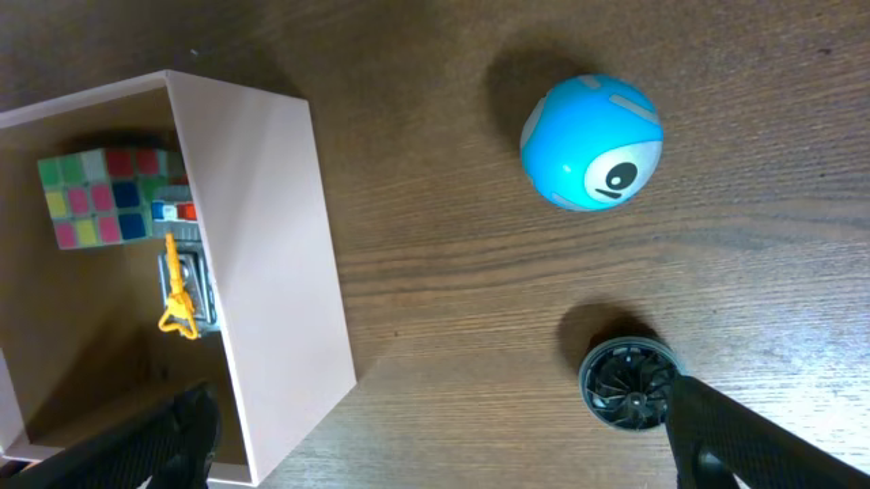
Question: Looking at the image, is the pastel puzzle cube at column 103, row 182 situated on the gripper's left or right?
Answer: left

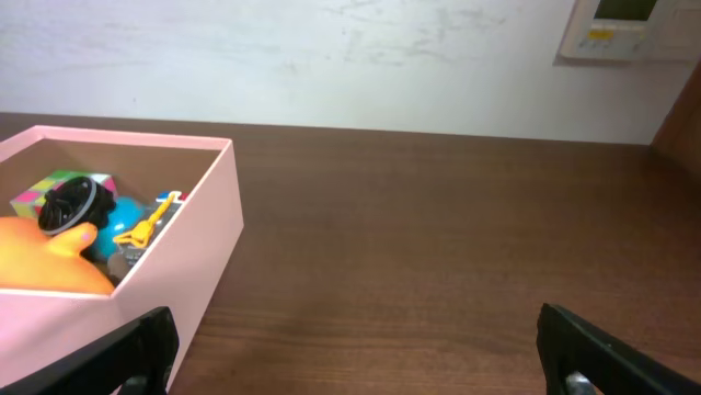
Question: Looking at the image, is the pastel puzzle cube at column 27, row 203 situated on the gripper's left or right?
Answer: left

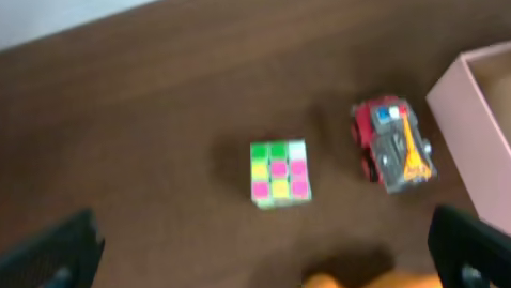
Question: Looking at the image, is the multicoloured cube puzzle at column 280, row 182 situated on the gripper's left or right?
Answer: right

